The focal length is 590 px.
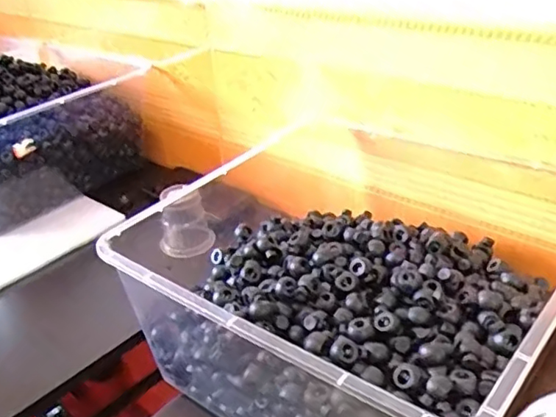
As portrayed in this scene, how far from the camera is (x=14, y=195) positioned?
2.295ft

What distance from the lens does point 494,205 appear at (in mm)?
549

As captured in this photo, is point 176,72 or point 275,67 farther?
point 176,72

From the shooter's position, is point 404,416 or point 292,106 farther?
point 292,106

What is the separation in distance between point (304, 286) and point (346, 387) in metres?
0.14

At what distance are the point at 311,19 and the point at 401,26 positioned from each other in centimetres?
10.1

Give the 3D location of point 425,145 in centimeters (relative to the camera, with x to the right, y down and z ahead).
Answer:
(13.7, -5.8, 56.3)

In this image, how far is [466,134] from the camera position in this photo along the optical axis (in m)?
0.54

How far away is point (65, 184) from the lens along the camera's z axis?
754 millimetres

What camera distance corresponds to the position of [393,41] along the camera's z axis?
66.1cm

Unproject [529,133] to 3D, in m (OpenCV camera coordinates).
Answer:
(0.207, -0.062, 0.506)

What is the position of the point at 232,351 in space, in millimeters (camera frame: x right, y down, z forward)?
(-33, 101, 411)

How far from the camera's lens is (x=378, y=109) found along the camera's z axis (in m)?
0.60

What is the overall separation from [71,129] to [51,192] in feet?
0.29

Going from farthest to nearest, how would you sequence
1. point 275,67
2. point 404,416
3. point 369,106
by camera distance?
point 275,67 → point 369,106 → point 404,416

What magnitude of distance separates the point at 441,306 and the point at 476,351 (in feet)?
0.16

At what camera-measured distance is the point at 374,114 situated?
600 millimetres

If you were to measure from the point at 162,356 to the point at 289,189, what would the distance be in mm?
343

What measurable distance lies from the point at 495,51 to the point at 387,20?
131 millimetres

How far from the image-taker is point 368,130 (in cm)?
58.6

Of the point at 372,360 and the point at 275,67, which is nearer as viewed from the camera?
the point at 372,360

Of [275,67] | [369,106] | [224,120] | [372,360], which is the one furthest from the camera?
[224,120]

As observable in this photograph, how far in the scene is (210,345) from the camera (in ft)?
1.42
